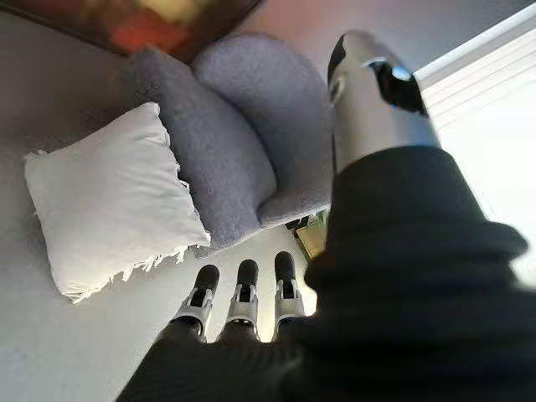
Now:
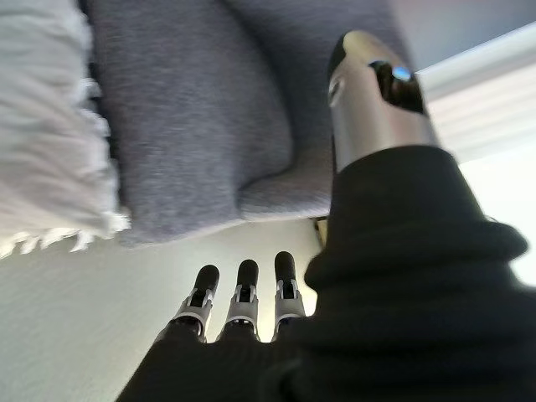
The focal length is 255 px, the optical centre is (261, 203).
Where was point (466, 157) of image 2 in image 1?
hidden
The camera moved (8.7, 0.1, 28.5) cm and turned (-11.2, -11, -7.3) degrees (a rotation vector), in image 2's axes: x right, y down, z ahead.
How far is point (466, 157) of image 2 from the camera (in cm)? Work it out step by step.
Match in image 1: hidden, so can't triangulate
Depth ≈ 148.4 cm
